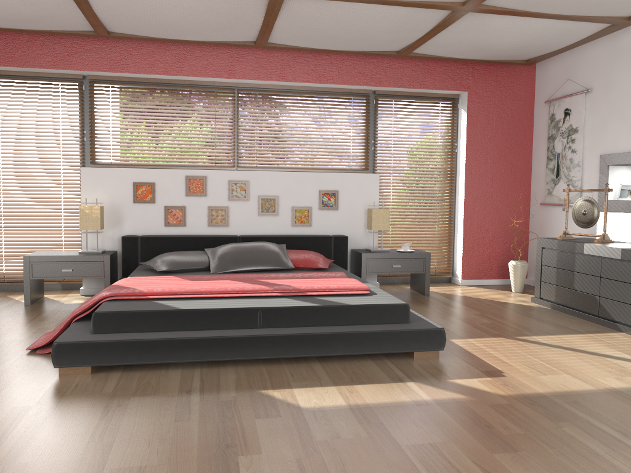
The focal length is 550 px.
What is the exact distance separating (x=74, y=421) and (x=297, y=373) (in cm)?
113

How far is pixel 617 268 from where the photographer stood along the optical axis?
13.3 ft

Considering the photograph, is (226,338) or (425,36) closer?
(226,338)

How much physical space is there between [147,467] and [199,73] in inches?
165

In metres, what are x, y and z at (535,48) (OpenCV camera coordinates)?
(2.01, -1.72, 5.00)

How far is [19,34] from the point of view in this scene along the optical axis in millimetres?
4987

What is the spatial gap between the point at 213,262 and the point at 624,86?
385 cm

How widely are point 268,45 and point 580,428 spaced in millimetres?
4154

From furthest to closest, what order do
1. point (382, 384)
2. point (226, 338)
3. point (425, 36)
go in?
point (425, 36) > point (226, 338) > point (382, 384)

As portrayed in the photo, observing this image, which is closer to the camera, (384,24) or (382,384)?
(382,384)

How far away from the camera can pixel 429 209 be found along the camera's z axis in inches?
242

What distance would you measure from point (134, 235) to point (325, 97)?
94.9 inches

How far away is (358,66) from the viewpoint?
221 inches

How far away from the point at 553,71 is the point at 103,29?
4417mm

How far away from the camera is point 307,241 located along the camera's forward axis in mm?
5358

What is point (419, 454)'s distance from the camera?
204 cm

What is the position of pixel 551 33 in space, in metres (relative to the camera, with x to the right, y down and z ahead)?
(1.97, -1.70, 4.57)

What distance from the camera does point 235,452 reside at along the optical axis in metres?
2.04

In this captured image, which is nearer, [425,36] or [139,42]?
[425,36]

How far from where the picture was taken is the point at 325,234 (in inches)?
220

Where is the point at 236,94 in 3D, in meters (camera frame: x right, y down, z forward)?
(-0.81, -1.46, 5.61)

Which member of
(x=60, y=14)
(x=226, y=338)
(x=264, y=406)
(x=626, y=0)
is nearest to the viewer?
(x=264, y=406)

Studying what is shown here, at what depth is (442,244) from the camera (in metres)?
6.15
